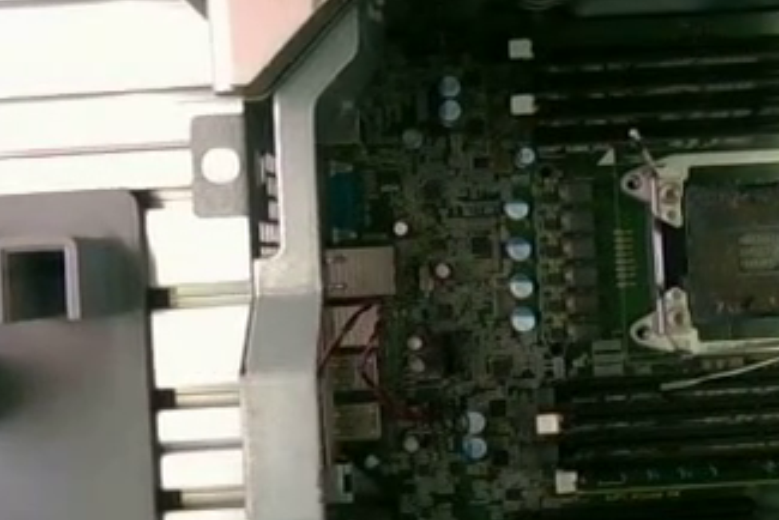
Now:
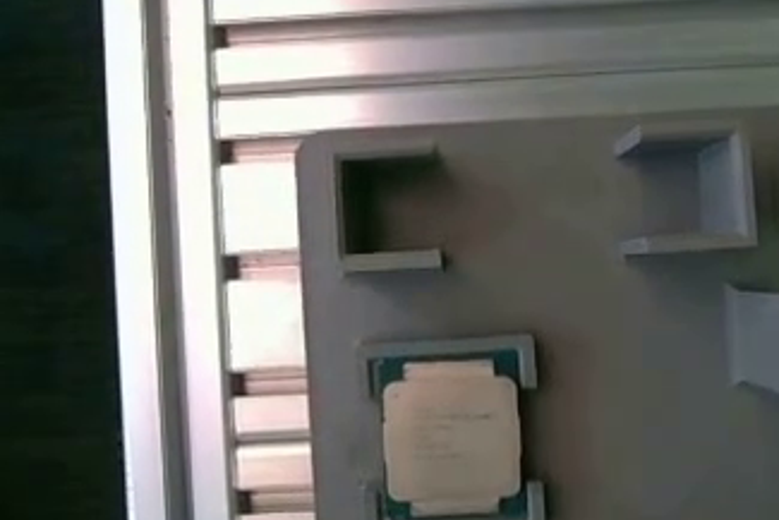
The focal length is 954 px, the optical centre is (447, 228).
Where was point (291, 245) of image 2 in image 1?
out of view
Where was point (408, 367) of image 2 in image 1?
out of view
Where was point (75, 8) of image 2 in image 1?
out of view
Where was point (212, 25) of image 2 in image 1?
out of view
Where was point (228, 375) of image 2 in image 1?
out of view
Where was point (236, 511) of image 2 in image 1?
out of view
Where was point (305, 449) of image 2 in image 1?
out of view
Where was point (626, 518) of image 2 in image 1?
out of view
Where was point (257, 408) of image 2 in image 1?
out of view
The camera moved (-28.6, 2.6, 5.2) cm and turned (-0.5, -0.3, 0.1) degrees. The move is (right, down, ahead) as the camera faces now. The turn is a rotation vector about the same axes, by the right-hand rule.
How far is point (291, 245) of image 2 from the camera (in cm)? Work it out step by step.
Same point in image 1: out of view, so can't triangulate
Estimated depth ~ 32.5 cm
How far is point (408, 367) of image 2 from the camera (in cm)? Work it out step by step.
Same point in image 1: out of view, so can't triangulate
Estimated depth ~ 30.4 cm
